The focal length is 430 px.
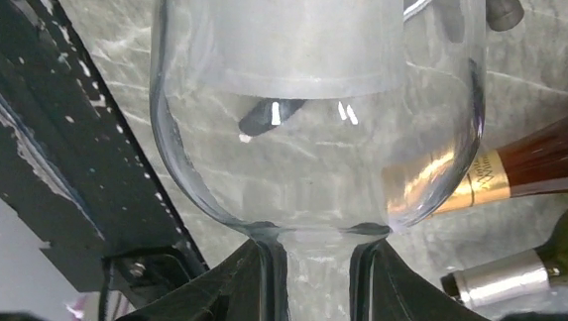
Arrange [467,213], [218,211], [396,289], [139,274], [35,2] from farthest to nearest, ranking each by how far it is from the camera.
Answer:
[139,274] > [467,213] > [35,2] > [218,211] > [396,289]

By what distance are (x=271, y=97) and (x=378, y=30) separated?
0.027 meters

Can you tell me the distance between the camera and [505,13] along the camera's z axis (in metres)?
0.207

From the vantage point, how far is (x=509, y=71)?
0.799 ft

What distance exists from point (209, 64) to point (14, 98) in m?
0.232

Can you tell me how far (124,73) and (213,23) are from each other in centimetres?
18.5

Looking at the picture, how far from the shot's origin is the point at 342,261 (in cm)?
11.0

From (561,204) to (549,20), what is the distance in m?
0.156

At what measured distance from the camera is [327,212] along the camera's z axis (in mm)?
99

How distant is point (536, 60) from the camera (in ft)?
0.780

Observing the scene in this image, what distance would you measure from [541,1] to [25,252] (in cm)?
41.9

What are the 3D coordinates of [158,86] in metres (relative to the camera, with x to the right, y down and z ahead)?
(-0.031, -0.018, 0.112)

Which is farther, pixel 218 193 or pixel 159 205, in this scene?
pixel 159 205

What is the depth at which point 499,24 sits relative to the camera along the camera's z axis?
0.211 meters

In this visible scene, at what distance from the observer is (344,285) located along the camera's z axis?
11.1cm

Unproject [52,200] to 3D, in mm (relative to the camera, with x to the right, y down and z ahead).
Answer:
(-169, 30, 335)

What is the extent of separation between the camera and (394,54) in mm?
94

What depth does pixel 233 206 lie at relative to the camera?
10.4 centimetres

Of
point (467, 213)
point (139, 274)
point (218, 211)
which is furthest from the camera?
point (139, 274)

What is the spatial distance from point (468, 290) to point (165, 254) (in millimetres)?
242

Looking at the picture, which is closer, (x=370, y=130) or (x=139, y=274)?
(x=370, y=130)

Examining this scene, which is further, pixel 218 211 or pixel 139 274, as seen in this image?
pixel 139 274

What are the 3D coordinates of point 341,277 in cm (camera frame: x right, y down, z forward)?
(1.5, 3.1, 11.1)
